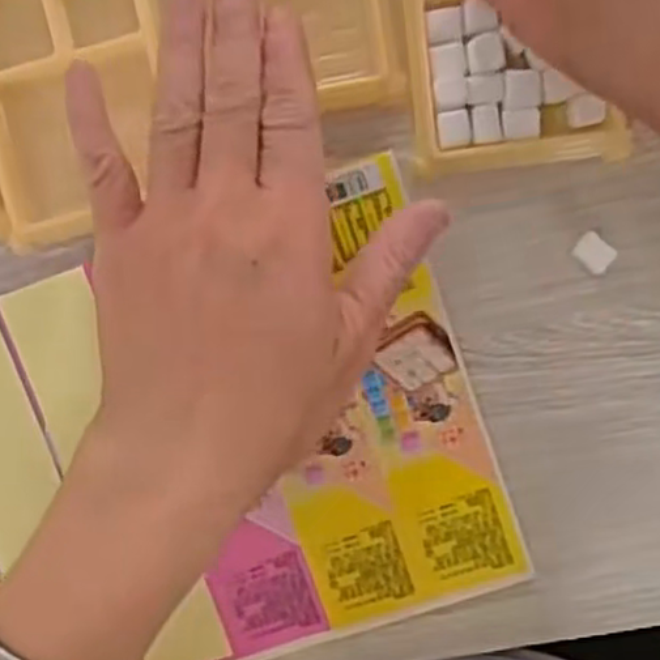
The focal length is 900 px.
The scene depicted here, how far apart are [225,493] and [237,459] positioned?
0.035 ft

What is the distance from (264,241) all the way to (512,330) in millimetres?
126

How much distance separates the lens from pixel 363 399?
0.352 meters

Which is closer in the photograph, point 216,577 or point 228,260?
point 228,260

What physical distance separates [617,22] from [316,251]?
10.4 centimetres

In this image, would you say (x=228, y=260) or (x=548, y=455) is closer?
(x=228, y=260)

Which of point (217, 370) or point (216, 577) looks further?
point (216, 577)

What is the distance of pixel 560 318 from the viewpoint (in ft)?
1.159

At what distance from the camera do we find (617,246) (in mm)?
350

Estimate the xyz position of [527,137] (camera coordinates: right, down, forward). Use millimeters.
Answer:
(71, -69, 339)

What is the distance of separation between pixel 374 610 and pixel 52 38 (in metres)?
0.254

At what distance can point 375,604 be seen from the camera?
0.361m

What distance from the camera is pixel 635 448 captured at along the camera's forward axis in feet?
1.177

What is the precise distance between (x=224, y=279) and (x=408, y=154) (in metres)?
0.111

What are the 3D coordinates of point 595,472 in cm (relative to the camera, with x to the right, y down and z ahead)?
(10.3, 5.6, 36.0)

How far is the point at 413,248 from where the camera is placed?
29.3cm

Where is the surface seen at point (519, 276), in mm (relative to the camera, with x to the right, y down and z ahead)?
(71, -20, 350)

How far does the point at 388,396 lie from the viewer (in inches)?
13.88

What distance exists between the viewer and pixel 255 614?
360 millimetres

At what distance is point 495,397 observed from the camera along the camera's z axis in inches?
13.99
